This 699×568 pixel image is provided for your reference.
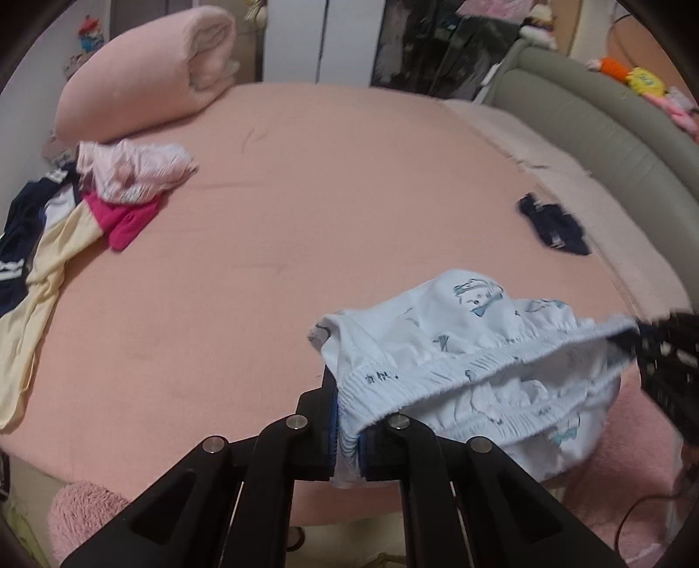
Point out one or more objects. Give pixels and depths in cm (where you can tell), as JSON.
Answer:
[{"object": "small navy garment", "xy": [553, 225], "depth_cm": 41.8}, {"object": "grey padded headboard", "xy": [612, 144]}, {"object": "rolled pink duvet", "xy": [149, 66]}, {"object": "pink bed", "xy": [328, 219], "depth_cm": 35.0}]

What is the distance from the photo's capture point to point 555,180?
590 millimetres

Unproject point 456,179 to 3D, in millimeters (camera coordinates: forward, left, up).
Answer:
(486, -222, 237)

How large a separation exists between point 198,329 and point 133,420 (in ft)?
0.383

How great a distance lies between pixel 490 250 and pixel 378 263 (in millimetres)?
190

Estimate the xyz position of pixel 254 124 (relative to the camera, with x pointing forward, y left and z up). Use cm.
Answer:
(54.7, 23.6, 42.6)

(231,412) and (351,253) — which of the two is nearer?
(231,412)

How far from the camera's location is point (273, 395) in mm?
210

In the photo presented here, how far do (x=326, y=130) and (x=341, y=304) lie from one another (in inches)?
19.13

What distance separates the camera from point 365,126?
0.600m

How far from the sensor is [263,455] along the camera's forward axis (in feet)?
0.208

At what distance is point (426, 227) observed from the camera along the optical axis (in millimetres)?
369

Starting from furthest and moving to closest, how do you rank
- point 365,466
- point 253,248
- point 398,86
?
point 398,86
point 253,248
point 365,466

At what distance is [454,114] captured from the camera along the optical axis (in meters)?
0.908

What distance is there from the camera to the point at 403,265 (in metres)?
0.317

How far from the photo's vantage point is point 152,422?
17.2cm

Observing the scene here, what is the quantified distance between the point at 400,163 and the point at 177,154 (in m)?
0.451

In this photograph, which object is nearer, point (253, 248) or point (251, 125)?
point (253, 248)
